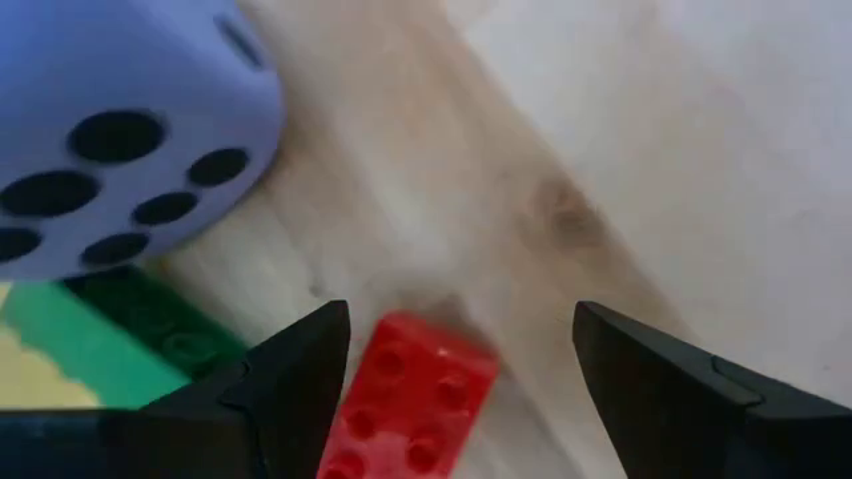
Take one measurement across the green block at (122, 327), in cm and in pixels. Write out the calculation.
Real span: about 3.4 cm
Edge pixels: (83, 382), (156, 282)
Apparent span = sqrt((156 - 83)^2 + (382 - 282)^2) = 124 px
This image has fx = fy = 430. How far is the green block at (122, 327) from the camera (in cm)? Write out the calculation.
Depth = focal length * real span / apparent span = 430 * 3.4 / 124 = 11.8 cm
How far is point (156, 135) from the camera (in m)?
0.087
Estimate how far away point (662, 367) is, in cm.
7.2
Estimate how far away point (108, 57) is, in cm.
7.2
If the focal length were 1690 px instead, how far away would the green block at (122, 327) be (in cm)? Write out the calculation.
Depth = focal length * real span / apparent span = 1690 * 3.4 / 124 = 46.3 cm
